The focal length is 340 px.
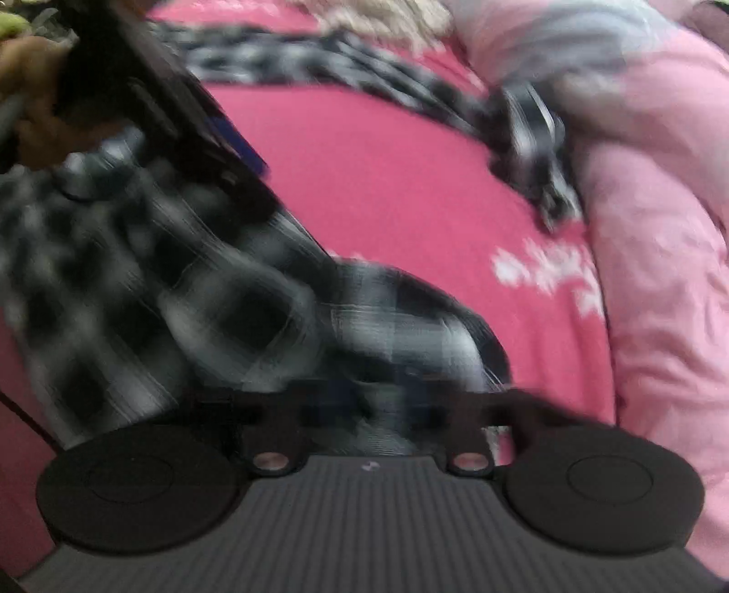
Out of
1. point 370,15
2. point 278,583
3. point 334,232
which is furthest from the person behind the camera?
point 370,15

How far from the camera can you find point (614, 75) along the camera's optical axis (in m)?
0.206

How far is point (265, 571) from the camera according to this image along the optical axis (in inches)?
1.34

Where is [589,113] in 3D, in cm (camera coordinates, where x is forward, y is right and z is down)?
(24.5, 21.4, -18.2)

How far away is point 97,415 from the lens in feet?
0.372

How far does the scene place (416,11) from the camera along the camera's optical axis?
1.279ft

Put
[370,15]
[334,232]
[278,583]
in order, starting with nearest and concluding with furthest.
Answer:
[278,583] < [334,232] < [370,15]

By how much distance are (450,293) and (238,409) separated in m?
0.146

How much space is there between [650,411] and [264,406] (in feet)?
0.711

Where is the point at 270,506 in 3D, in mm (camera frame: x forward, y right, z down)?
(46, -16, 33)

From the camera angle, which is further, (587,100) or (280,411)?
(587,100)

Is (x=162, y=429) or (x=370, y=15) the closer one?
(x=162, y=429)

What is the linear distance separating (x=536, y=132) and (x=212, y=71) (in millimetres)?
356

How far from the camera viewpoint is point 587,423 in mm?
65

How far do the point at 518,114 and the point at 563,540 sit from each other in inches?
12.92

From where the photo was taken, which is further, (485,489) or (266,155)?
(266,155)

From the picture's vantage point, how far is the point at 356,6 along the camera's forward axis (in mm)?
367

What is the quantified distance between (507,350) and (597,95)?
27.1 cm

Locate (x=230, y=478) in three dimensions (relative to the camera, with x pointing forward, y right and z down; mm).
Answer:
(51, -25, 31)

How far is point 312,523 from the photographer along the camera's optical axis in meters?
0.043

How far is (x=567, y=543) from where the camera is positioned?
35 mm

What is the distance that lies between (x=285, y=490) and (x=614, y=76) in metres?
0.378

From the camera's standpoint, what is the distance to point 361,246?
0.661 feet
